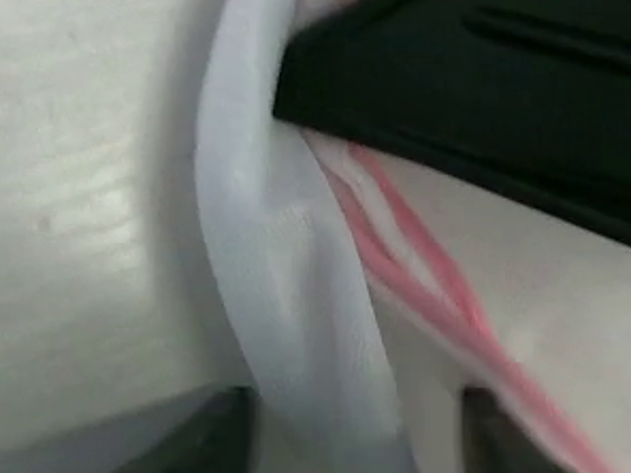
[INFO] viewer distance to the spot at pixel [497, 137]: 12 cm
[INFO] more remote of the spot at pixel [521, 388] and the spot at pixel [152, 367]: The spot at pixel [521, 388]
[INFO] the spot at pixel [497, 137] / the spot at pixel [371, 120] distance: 2 cm
